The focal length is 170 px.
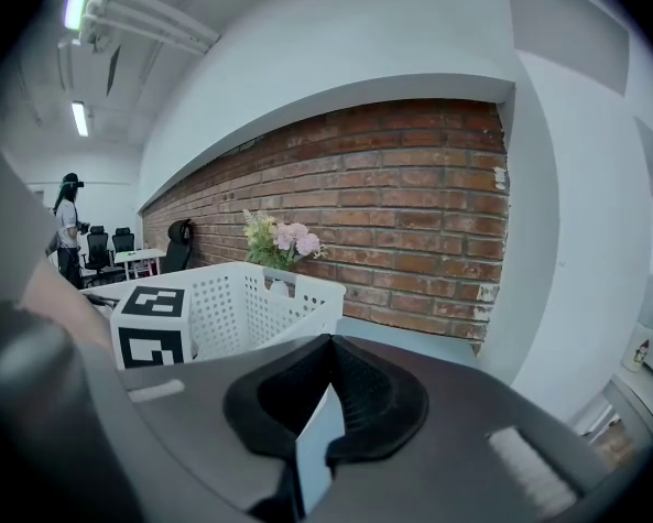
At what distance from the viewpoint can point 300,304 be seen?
0.248m

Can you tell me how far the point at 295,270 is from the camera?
607mm

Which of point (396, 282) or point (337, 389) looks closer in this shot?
point (337, 389)

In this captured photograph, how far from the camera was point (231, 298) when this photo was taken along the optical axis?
315mm

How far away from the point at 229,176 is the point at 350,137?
64.8cm

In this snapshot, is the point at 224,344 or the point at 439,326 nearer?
the point at 224,344

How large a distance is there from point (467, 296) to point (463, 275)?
0.200 feet

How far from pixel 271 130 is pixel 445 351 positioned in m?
0.908

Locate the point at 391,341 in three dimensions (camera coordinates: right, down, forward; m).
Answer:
(0.174, 0.219, 0.409)

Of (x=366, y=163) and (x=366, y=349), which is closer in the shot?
(x=366, y=349)

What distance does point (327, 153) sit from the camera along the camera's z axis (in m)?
0.480

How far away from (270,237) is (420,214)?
0.402 metres

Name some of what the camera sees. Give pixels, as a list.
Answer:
- person [69,225]

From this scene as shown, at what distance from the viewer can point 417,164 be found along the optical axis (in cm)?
36.9

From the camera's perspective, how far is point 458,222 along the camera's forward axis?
34.8cm

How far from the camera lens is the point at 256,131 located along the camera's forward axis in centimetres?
50.9

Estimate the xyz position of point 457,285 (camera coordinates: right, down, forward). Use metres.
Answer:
(0.347, 0.068, 0.371)

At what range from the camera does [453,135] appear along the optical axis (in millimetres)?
307
